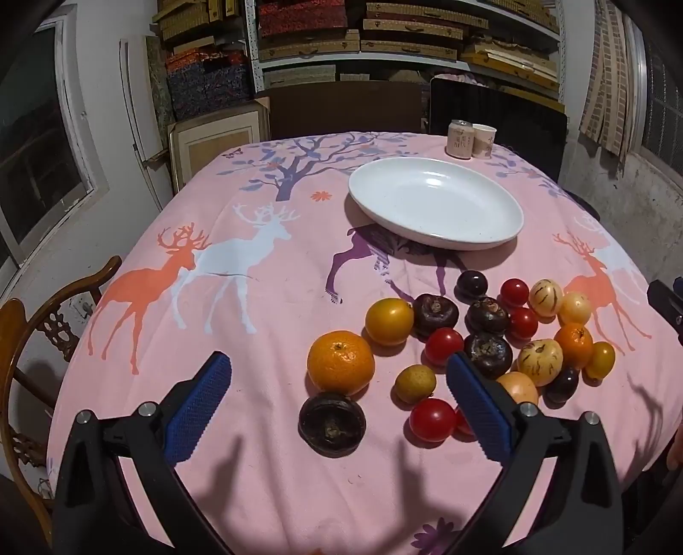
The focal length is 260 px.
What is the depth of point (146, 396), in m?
0.17
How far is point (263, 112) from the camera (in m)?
1.16
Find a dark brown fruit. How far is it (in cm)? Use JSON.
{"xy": [485, 315], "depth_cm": 20.0}
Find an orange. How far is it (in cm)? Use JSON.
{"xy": [340, 363], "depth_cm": 16.2}
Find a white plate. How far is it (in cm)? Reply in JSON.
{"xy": [437, 203], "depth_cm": 36.0}
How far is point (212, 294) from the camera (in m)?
0.26
